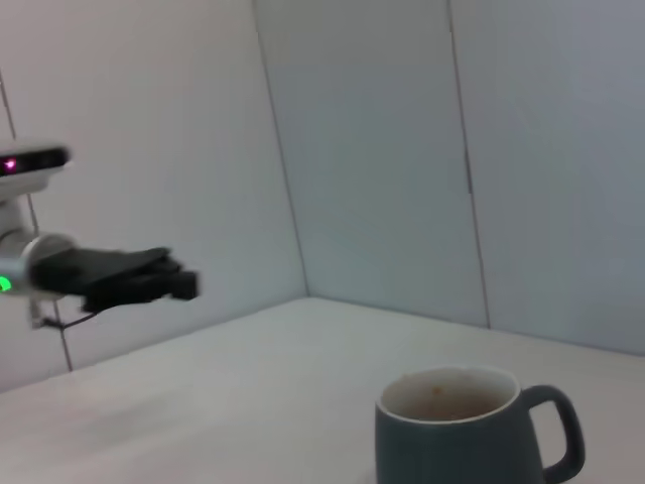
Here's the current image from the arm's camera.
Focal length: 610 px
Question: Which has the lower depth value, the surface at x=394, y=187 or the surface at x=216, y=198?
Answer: surface at x=394, y=187

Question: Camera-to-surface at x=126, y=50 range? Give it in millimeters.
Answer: 897

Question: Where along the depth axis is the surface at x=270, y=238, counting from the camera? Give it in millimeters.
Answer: 1018

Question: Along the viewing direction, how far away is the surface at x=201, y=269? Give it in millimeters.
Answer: 952

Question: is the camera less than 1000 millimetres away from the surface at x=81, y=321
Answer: Yes.

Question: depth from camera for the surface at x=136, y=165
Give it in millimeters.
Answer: 906

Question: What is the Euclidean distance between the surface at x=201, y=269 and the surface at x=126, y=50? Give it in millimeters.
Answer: 340

